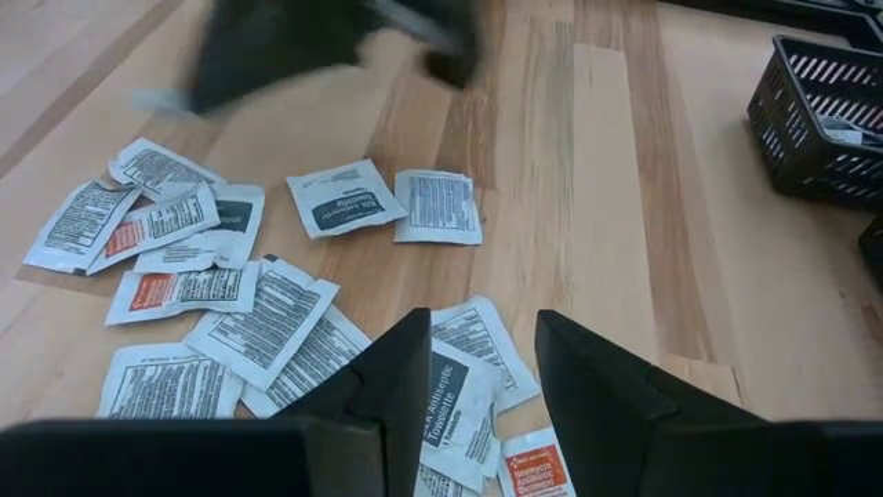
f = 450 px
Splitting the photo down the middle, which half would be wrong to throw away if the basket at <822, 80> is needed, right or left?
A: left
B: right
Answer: B
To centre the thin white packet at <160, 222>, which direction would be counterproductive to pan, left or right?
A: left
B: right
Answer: B
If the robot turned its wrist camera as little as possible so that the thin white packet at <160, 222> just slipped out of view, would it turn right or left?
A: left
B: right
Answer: B
